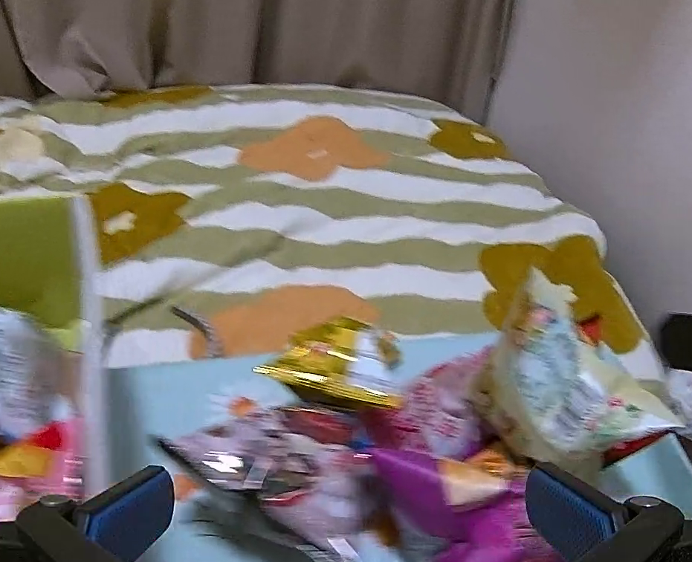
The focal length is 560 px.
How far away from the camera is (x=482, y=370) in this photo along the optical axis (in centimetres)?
32.0

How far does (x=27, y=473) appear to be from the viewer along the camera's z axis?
0.221 m

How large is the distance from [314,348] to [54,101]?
0.985 meters

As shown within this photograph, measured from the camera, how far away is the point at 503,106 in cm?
132.2

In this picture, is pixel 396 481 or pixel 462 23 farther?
pixel 462 23

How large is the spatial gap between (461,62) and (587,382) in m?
1.255

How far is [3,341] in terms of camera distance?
0.267 meters

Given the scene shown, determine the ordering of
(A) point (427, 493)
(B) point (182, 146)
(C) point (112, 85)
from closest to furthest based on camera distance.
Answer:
(A) point (427, 493), (B) point (182, 146), (C) point (112, 85)

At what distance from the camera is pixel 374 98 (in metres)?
1.234

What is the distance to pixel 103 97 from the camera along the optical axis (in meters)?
1.077

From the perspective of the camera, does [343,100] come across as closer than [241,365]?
No

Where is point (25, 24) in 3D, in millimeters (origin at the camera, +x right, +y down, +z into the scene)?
(-669, -559, 942)

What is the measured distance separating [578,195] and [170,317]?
86.2cm

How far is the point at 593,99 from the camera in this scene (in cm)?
101.7

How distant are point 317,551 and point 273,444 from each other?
0.188 feet

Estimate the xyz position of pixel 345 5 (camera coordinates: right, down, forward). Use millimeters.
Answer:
(-5, -660, 1213)

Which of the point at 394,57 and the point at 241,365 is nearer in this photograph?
the point at 241,365

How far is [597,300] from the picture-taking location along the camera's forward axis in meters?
0.768

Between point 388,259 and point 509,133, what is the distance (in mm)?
710

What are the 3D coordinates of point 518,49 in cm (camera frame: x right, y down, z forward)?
(41.2, -57.4, 123.0)

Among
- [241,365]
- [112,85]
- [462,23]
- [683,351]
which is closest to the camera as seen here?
[683,351]

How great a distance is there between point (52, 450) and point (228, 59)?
1.170 meters

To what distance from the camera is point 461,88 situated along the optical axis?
4.491 feet
